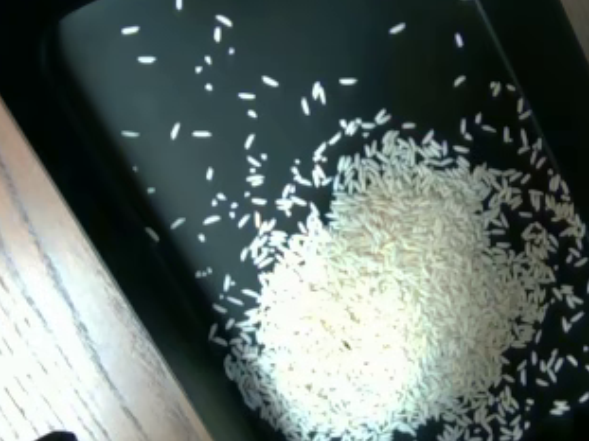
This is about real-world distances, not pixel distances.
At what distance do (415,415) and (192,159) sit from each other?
0.14 m

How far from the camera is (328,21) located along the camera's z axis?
0.25 meters

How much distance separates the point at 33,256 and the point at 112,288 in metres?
0.03

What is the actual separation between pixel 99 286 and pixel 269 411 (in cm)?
8.5

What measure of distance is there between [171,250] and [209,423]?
70 millimetres

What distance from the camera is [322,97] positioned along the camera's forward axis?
9.85 inches

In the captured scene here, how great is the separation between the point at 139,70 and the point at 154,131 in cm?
2.3

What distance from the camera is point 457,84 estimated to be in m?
0.25

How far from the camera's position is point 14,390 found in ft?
0.83

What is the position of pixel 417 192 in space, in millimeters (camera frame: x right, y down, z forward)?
(52, -12, 255)

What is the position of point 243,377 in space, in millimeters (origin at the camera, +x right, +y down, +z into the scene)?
(-21, 65, 255)

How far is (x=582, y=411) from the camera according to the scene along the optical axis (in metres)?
0.27

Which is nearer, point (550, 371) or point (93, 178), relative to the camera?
point (93, 178)

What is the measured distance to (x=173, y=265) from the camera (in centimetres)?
25.1

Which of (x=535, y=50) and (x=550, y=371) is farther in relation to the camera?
(x=550, y=371)

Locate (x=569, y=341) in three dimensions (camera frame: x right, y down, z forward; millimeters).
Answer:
(124, 55, 264)

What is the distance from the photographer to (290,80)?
24.9 cm

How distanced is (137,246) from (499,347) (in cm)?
15.8

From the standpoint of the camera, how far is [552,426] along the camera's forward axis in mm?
266

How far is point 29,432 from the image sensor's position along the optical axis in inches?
10.00
